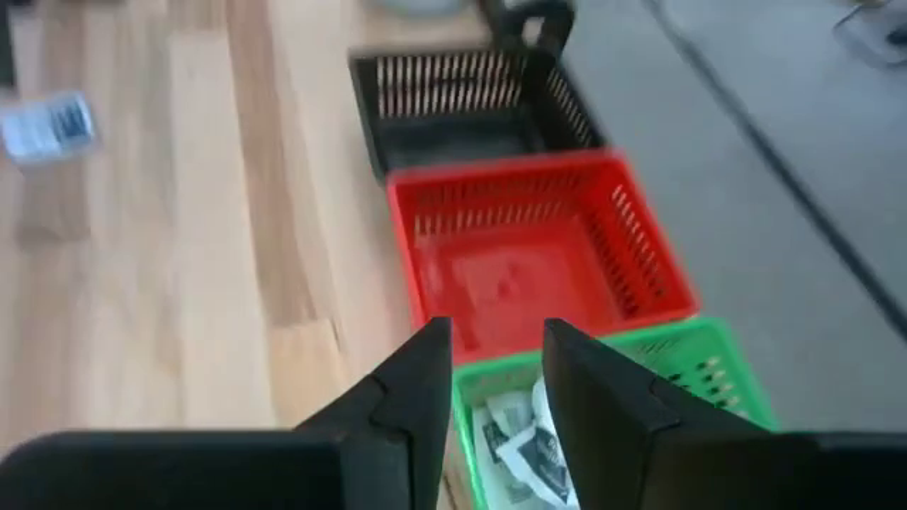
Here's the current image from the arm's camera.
By how much should the gripper move forward to bring its tips level with the green bin at (685,349)?
Answer: 125 millimeters
Tell me the sideways offset of the green bin at (685,349) relative to the end effector.
Answer: right 118 millimeters
The green bin at (685,349) relative to the end effector axis, up/down, as seen from the wrist camera?
Answer: down 82 millimeters
